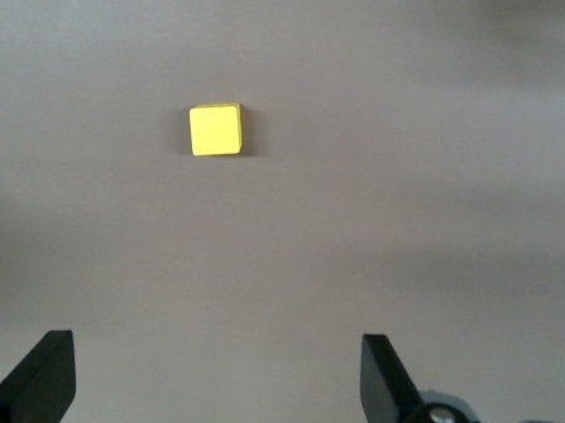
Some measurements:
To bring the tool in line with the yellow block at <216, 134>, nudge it left.
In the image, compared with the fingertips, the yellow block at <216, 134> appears higher.
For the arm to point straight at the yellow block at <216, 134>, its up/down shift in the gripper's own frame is 55 mm up.
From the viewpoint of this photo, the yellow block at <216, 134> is 511 mm away.
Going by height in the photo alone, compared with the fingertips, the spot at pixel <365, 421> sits lower.
